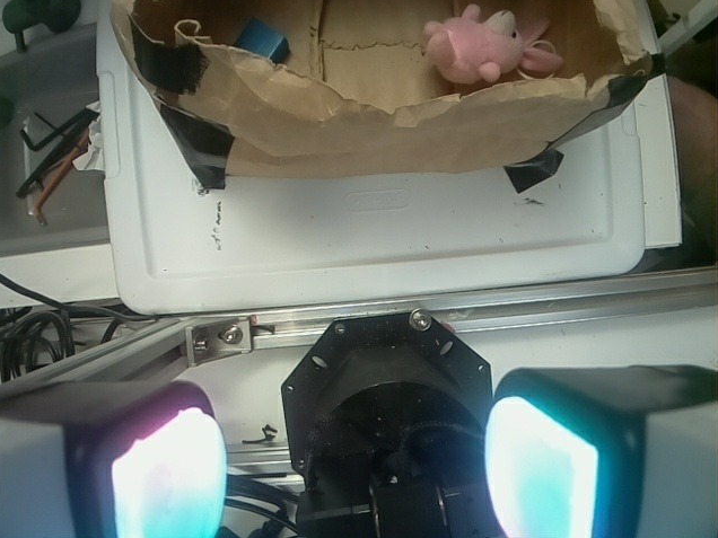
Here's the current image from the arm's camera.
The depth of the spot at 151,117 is 11.5 in.
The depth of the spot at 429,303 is 11.1 in.
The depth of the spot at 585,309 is 11.1 in.
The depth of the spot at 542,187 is 11.3 in.
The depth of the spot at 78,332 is 11.3 in.
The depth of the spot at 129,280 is 11.2 in.
